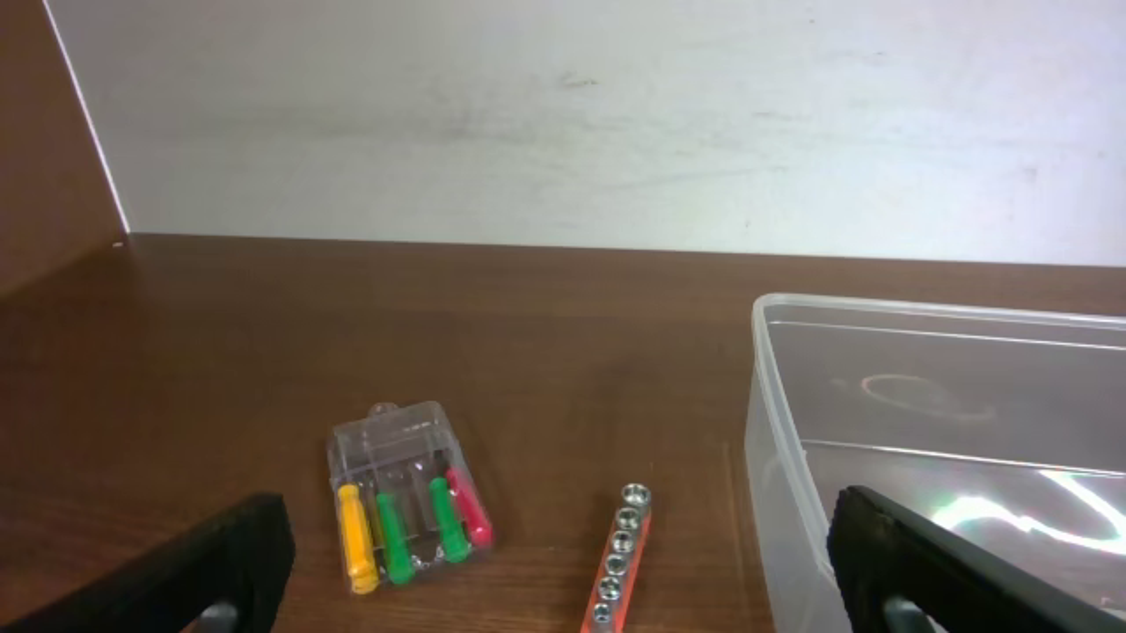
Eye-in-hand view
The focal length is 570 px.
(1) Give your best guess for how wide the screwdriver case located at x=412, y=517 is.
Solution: 7.2 cm
